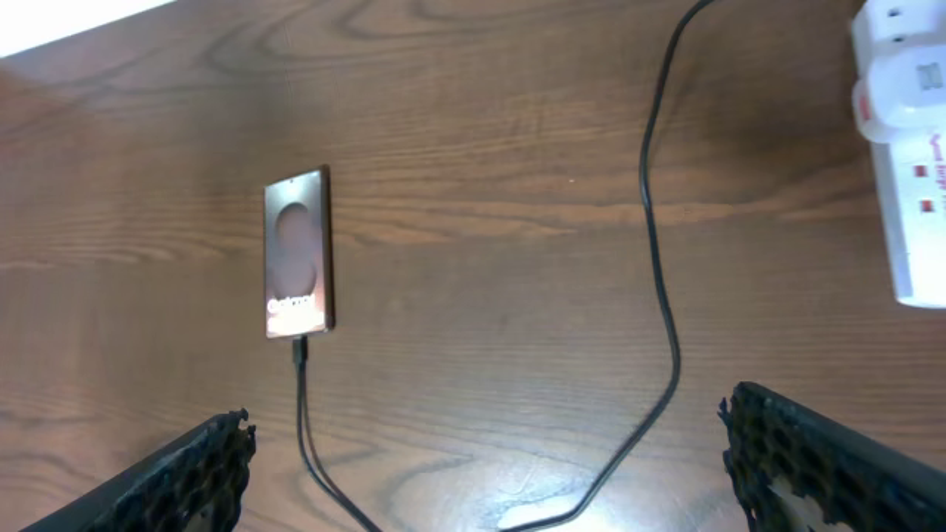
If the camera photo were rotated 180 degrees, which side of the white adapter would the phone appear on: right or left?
right

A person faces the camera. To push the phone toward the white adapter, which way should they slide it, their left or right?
left

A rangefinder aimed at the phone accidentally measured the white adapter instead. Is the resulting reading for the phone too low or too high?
too low

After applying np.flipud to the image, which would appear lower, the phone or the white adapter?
the white adapter

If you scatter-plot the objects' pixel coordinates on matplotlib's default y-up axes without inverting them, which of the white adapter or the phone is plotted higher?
the phone

